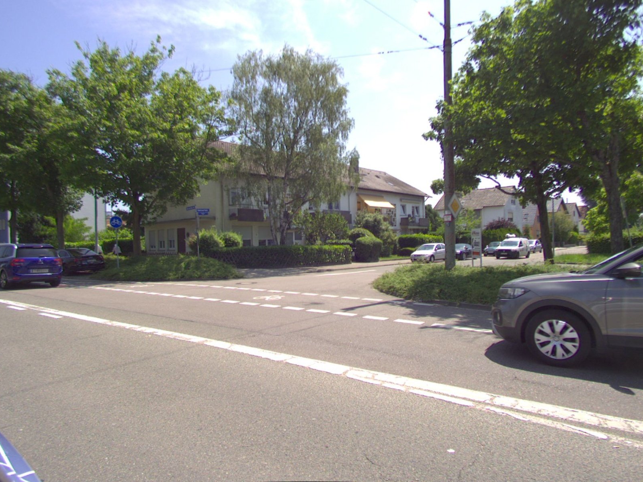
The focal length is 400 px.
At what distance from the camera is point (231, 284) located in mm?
15796

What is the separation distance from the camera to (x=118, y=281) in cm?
1828

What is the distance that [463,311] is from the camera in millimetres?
8927

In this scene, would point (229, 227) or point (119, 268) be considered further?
point (229, 227)

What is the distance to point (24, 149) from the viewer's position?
26719mm

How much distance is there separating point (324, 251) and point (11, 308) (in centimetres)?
1843

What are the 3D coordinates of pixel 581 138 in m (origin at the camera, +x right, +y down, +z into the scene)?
(6.72, -2.58, 10.52)

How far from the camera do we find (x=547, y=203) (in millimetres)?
17145

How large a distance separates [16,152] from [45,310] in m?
19.4

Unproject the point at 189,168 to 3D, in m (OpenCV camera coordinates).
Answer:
(-6.68, -3.56, 20.17)

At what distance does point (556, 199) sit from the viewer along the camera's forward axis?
58.4ft

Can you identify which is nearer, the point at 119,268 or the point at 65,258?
the point at 65,258

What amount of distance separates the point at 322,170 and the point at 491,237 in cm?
3337

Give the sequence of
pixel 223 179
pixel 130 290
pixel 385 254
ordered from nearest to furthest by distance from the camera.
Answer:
pixel 130 290, pixel 223 179, pixel 385 254

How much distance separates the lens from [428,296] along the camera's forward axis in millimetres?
10542

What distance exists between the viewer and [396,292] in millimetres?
11800

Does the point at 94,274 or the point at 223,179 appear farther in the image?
the point at 223,179

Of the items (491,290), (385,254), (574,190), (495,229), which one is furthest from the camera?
(495,229)

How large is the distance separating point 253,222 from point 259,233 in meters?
2.05

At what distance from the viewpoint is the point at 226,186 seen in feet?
95.1

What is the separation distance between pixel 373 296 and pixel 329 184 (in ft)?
44.4

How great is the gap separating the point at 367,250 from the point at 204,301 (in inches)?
799

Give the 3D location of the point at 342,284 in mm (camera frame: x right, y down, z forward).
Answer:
(777, 1626, 15216)
